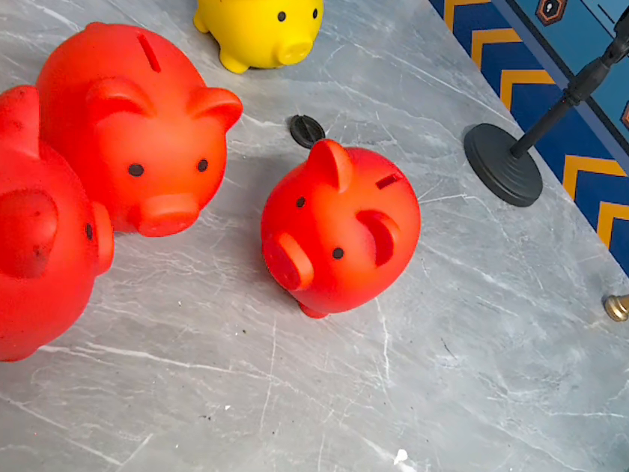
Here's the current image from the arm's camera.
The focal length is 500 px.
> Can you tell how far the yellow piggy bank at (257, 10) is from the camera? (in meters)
About 0.420 m from the camera.
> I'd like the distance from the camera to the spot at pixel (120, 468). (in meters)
About 0.267 m.
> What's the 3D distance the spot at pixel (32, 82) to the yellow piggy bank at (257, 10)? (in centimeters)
17.4 cm or so.
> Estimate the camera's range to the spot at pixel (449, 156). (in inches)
Approximately 23.0 in.
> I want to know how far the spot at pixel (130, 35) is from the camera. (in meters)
That's 0.295 m.
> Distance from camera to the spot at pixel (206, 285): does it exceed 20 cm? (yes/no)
yes
